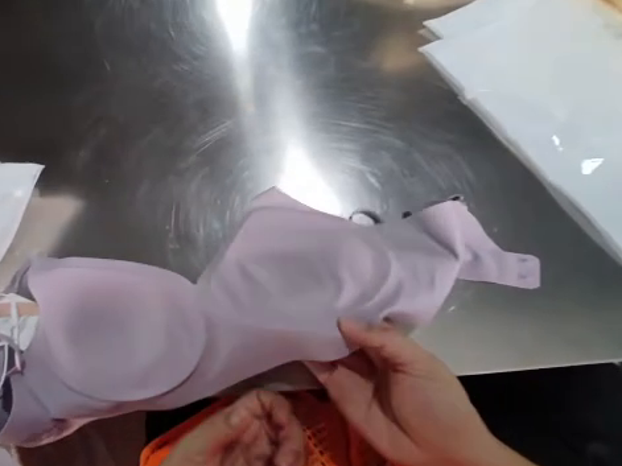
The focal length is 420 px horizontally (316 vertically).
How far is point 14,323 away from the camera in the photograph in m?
0.31

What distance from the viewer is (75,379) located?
293 mm

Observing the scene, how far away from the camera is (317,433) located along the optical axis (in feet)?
1.18

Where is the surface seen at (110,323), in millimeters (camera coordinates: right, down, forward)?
(-152, 95, 295)

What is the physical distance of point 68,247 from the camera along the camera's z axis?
40.9 centimetres

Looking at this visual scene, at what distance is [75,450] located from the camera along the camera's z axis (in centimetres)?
46.9

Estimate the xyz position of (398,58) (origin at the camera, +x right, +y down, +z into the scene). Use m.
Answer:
(0.125, -0.363, 0.725)

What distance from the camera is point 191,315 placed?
29.3cm

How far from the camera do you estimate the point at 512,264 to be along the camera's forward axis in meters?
0.41

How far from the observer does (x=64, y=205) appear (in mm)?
405

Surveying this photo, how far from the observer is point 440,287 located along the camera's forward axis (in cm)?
33.0

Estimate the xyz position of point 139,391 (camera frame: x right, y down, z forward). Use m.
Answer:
(-0.124, 0.156, 0.288)
